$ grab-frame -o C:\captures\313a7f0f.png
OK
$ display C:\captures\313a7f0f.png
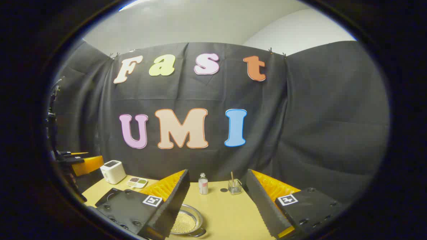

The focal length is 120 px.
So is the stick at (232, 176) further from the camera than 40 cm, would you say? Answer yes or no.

yes

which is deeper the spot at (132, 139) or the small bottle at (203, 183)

the spot at (132, 139)

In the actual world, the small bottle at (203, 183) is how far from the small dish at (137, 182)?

roughly 53.5 cm

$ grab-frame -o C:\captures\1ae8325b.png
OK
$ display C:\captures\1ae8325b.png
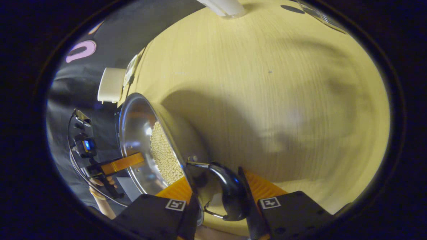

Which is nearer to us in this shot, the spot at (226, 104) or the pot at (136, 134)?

the spot at (226, 104)

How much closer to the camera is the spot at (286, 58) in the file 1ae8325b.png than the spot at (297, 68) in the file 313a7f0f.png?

64.6 cm

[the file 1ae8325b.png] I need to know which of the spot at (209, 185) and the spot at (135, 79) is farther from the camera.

the spot at (135, 79)

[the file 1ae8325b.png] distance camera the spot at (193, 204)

roughly 6.5 cm

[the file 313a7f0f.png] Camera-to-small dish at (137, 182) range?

roughly 60.9 cm

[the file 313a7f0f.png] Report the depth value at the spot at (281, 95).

roughly 83.3 cm

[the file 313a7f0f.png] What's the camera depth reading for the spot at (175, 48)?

roughly 75.6 cm

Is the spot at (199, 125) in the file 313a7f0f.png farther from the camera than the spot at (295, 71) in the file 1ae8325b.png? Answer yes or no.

yes

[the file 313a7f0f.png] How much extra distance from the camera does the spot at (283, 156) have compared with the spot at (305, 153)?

roughly 18.2 cm

